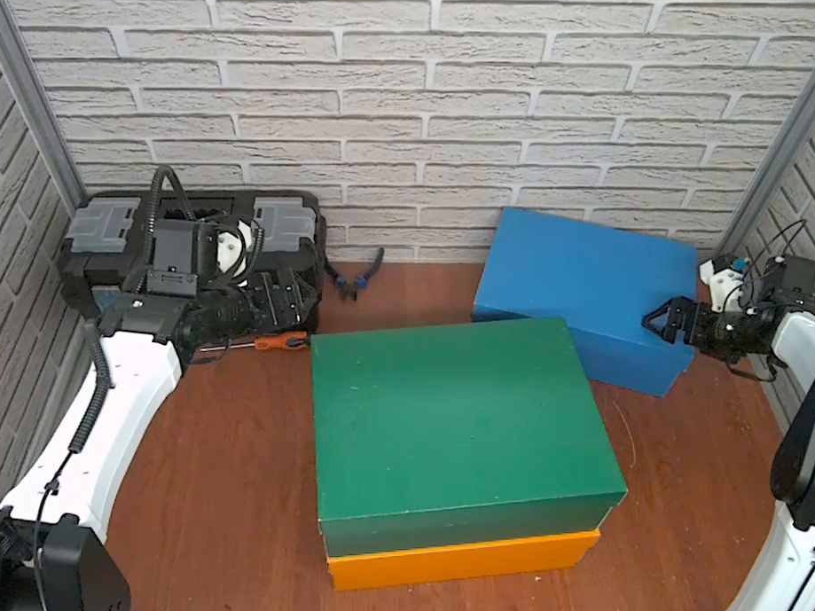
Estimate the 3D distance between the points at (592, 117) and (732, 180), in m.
0.303
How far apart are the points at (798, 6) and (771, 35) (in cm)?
4.5
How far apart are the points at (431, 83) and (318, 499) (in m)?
0.653
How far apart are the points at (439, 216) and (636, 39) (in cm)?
42.5
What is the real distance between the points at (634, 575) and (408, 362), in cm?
43.6
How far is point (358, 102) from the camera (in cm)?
101.7
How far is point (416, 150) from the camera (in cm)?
108.6
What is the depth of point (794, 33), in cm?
92.0
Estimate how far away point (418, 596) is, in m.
0.853
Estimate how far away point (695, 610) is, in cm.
84.5
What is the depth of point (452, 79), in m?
0.985
